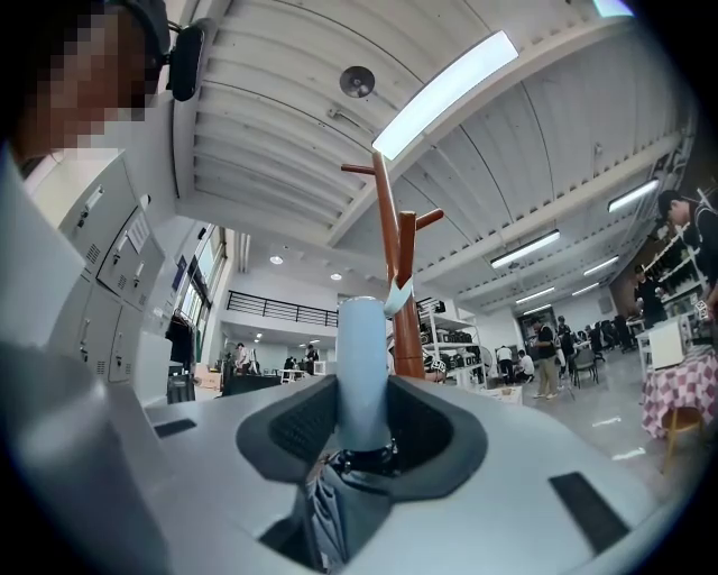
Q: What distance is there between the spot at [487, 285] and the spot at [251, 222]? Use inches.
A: Roughly 195.7 in.
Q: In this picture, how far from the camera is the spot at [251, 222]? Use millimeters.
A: Roughly 1744 mm from the viewpoint.
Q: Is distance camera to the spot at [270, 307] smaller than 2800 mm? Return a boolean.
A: false
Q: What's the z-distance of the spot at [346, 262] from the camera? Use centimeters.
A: That's 259.4 cm.
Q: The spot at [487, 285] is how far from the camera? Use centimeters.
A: I'd say 371.6 cm.
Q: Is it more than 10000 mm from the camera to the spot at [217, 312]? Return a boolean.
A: false
